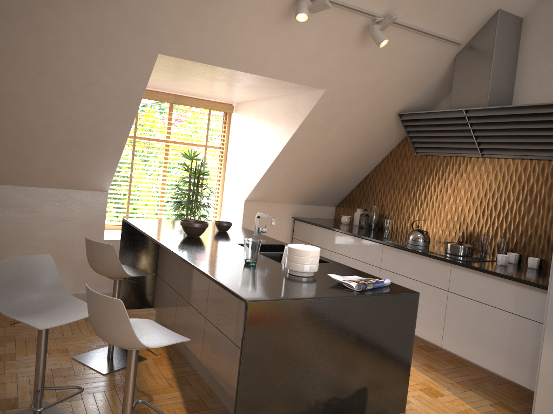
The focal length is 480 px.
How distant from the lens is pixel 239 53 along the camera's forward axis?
354 cm

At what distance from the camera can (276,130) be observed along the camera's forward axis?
4.80 meters

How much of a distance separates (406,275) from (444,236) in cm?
70

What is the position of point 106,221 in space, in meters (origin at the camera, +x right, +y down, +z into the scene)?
(-1.86, 0.39, 5.24)

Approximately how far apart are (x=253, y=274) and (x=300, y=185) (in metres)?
2.90

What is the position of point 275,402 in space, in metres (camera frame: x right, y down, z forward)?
(0.00, 0.94, 2.09)

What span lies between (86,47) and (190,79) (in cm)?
122

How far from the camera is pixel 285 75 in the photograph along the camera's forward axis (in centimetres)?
384

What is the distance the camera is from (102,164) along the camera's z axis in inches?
166

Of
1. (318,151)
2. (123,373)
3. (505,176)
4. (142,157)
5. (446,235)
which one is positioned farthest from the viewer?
(142,157)

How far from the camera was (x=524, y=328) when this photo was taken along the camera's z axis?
3.10 meters

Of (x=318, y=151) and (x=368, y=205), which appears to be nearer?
(x=318, y=151)

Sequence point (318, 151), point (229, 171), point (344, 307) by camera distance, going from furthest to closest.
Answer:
point (229, 171) → point (318, 151) → point (344, 307)

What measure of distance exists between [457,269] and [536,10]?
2179mm

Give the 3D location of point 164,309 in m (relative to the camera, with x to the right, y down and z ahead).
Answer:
(-0.94, 1.03, 4.00)

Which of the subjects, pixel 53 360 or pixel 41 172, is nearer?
pixel 53 360

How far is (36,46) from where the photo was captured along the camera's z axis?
3100 millimetres

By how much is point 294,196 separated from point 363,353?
3244 mm

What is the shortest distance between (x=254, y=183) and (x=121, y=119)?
173cm

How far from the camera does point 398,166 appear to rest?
199 inches

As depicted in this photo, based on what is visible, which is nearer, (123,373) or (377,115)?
(123,373)

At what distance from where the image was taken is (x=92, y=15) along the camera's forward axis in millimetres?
3009

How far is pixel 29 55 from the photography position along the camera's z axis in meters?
3.15
